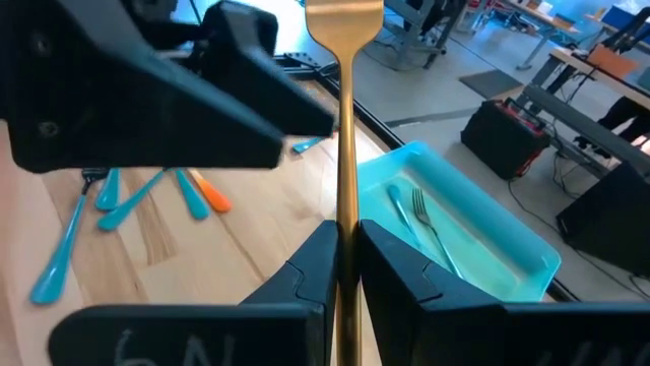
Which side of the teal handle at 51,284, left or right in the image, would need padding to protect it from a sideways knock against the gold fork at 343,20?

right

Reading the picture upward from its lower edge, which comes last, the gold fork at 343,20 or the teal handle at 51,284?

the gold fork

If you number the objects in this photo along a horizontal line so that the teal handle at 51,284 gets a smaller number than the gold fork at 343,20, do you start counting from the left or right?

left

